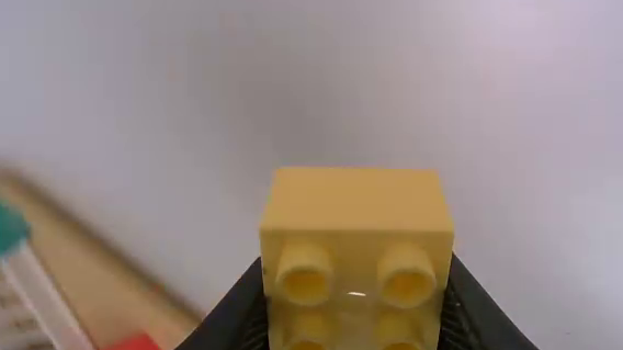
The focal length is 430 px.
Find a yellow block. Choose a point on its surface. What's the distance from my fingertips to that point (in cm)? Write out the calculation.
Where the fingertips would meet: at (353, 276), depth: about 9.5 cm
Yellow block: at (355, 239), depth: about 7.4 cm
Forward = object depth - fingertip depth = 7.4 - 9.5 = -2.1 cm
Right of the fingertips: about 0.0 cm
Down from the fingertips: about -1.4 cm
Total distance = sqrt(forward^2 + right^2 + down^2) = sqrt((-2.1)^2 + 0.0^2 + (-1.4)^2) = 2.5 cm
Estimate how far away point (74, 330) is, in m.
0.23
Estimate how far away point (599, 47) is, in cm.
15.6
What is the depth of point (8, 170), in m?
0.21
